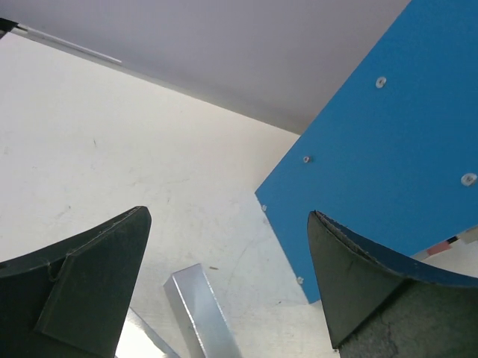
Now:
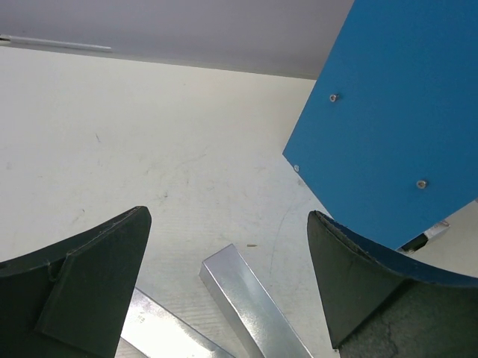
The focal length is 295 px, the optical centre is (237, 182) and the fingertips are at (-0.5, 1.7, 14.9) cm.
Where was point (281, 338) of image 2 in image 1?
[227, 353]
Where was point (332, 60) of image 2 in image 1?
[312, 131]
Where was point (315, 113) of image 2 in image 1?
[290, 167]
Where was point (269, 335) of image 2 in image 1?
[217, 349]
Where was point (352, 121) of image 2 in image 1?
[318, 182]
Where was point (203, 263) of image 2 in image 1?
[171, 275]
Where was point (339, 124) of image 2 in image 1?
[307, 181]
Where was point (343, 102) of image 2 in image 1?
[314, 165]
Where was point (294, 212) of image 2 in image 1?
[255, 246]
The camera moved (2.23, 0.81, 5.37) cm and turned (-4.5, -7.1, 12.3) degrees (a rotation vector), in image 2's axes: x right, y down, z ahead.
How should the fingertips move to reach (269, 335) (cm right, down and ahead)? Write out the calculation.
Match in image 1: (217, 349)
Lens distortion: small, but the point shifts too little to triangulate reliably
Depth: about 25.9 cm
Right of the camera: about 2.9 cm
Down from the camera: about 13.6 cm
Offset = (right, down, depth) - fingertips = (2.9, 13.6, 25.9) - (-0.5, 1.7, 14.9) = (3.4, 11.9, 11.0) cm
If I closed now, would that point be between the fingertips? no
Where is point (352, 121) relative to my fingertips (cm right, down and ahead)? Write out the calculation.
Match in image 1: (318, 182)
Lens distortion: small
Without the rotation = (318, 182) rotated by (4.5, 7.1, -12.3) degrees = (355, 136)
Parallax in y = 136 - 121 = 15 px
Pixels from centre = 136 - 182 = -46 px
Depth = (focal length * move down - pixels from centre * move ahead) / parallax = (295 * 0.81 - (-46) * 5.37) / 15 = (238.95 - (-247.02)) / 15 = 485.97 / 15 = 32.4 cm
Right of the camera: about 12.8 cm
Down from the camera: about -6.7 cm
Offset = (right, down, depth) - fingertips = (12.8, -6.7, 32.4) - (-0.5, 1.7, 14.9) = (13.3, -8.4, 17.5) cm
If I closed now, would that point be between the fingertips? no
